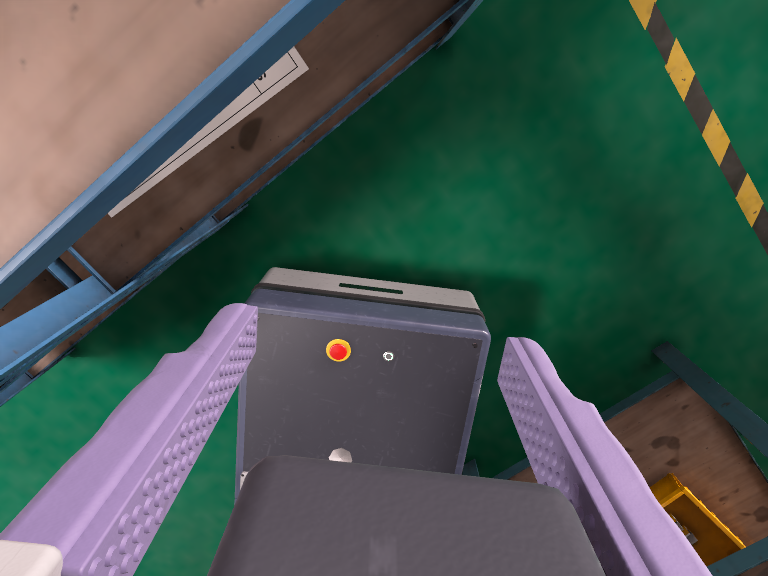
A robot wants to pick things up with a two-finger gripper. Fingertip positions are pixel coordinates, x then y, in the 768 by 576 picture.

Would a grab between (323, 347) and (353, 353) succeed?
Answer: Yes

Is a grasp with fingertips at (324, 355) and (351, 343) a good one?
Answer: Yes

